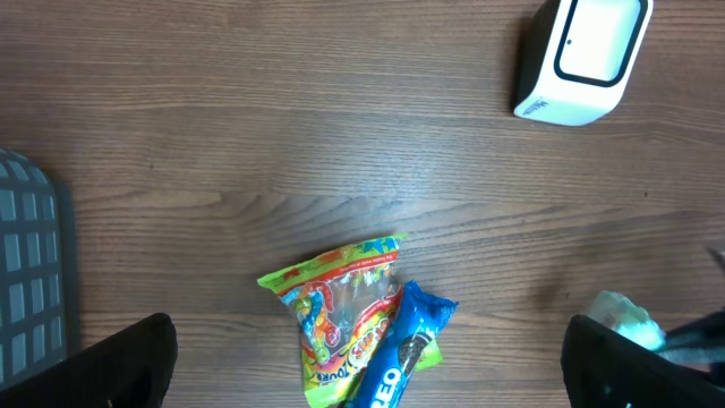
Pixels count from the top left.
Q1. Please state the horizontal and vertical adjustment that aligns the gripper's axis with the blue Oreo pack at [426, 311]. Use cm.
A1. Right by 5.8 cm, down by 16.6 cm

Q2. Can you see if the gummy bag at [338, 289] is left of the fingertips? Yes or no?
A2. Yes

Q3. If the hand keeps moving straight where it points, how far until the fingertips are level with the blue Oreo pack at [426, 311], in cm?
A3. 19.3 cm

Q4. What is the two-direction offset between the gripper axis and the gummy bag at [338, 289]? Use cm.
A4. Left by 2.3 cm, down by 14.0 cm

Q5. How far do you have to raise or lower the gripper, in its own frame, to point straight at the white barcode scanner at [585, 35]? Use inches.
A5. Up by 2.5 in

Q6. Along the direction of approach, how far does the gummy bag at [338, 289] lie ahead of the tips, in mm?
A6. 191 mm

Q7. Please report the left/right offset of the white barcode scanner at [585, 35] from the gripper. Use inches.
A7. Right by 8.1 in

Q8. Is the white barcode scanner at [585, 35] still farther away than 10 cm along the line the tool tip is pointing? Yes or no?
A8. Yes

